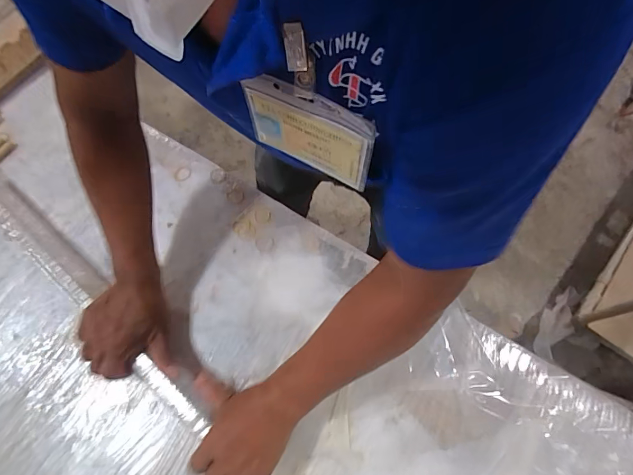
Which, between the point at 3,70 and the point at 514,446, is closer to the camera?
the point at 514,446

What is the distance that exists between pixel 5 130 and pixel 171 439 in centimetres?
62.3

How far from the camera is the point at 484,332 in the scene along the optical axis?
0.57 meters

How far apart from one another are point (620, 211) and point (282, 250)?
146.5 cm

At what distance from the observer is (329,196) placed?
1.50 m

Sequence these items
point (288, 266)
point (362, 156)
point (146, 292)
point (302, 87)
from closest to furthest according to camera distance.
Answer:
point (302, 87) < point (362, 156) < point (146, 292) < point (288, 266)

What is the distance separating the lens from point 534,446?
50.5 centimetres

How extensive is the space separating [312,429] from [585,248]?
134.6 centimetres

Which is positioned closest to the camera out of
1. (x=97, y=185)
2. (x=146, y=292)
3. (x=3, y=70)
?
(x=97, y=185)

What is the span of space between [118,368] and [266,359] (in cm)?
19.3

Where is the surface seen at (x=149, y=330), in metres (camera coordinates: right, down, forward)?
(-0.222, 0.124, 0.519)

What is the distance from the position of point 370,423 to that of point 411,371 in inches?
3.58

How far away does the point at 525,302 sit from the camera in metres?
1.35

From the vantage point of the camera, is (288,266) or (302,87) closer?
(302,87)

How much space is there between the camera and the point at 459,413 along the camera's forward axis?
522mm

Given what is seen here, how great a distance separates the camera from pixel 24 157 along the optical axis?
69.5 centimetres

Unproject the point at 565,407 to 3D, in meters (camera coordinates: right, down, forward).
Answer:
(0.335, 0.229, 0.525)

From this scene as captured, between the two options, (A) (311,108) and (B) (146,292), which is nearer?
(A) (311,108)

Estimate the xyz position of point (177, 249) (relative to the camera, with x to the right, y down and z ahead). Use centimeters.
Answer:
(-22.2, 2.0, 62.2)

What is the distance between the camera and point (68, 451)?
0.52 meters

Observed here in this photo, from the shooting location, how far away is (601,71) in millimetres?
177

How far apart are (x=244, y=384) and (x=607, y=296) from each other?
3.715 feet

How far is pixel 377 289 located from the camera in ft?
1.24
